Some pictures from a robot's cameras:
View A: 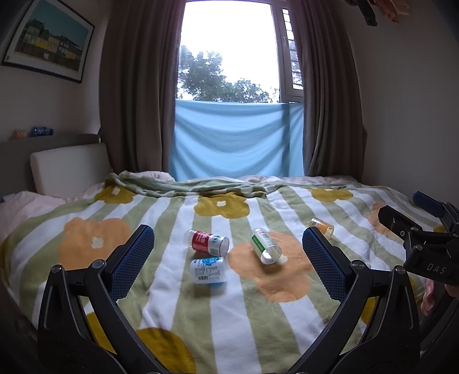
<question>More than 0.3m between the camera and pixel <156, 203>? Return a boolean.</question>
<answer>True</answer>
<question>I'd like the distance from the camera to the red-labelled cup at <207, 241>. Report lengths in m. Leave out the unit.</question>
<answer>0.453</answer>
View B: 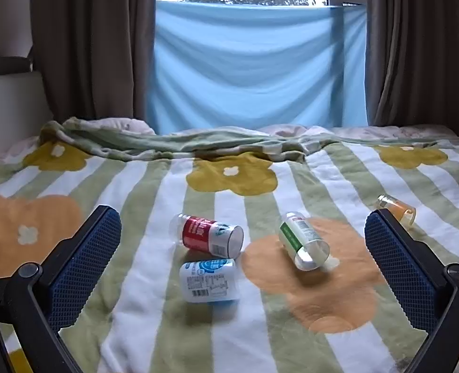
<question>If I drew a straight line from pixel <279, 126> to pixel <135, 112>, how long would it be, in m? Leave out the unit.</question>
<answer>0.614</answer>
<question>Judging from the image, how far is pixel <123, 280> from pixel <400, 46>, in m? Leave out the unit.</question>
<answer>1.335</answer>
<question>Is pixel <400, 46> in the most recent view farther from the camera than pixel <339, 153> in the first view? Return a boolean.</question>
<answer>False</answer>
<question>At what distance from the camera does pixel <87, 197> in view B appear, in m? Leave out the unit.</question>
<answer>0.623</answer>
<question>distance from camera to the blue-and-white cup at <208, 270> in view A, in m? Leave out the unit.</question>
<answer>0.342</answer>
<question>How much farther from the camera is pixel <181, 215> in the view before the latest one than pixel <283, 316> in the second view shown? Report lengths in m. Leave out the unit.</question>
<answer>0.304</answer>
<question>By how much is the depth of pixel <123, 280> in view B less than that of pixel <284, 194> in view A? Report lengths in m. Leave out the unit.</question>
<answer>0.410</answer>
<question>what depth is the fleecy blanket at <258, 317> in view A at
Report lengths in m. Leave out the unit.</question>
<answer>0.260</answer>
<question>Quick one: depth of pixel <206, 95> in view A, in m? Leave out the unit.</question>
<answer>1.271</answer>
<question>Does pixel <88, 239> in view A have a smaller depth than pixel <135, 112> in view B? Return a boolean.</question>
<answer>True</answer>
